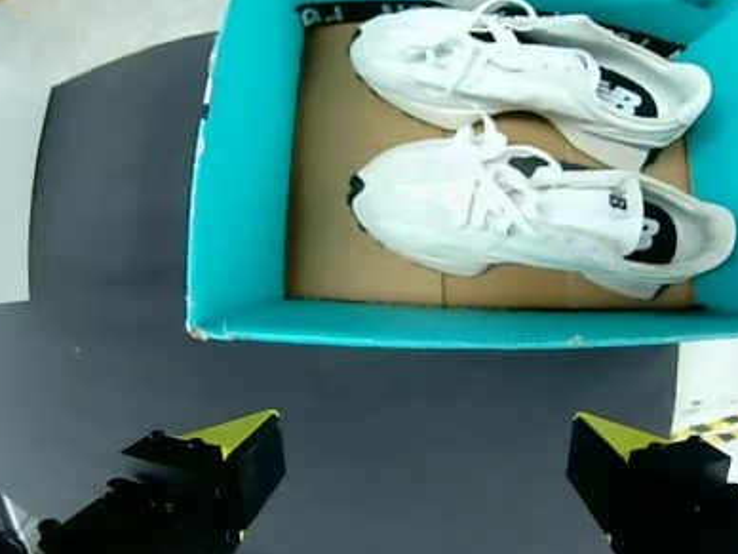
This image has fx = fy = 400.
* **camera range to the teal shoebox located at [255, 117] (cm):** 26.7
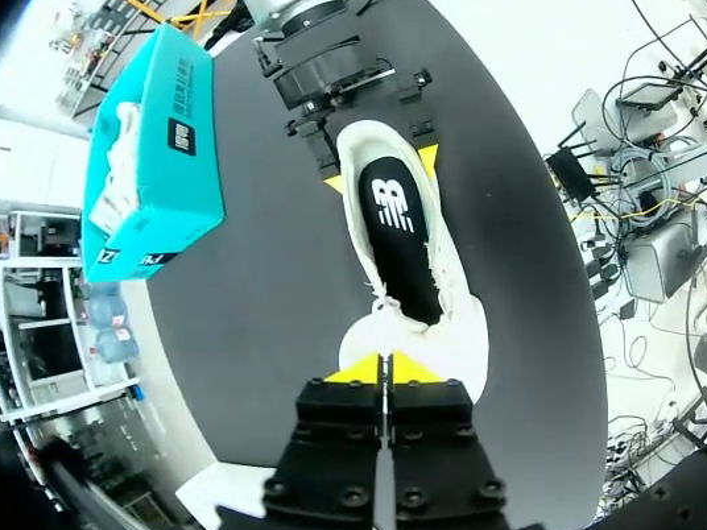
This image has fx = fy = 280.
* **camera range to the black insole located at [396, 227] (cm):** 26.5
